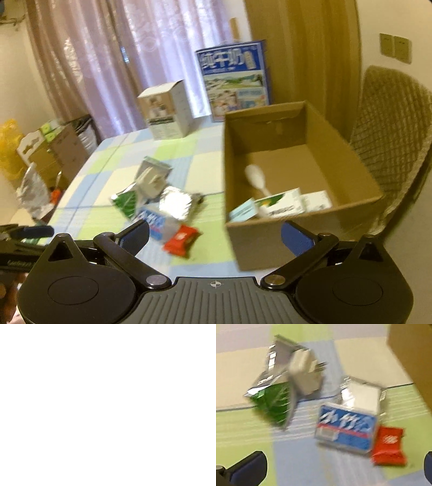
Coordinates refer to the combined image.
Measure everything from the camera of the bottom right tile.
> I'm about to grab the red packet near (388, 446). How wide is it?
4.0 cm.
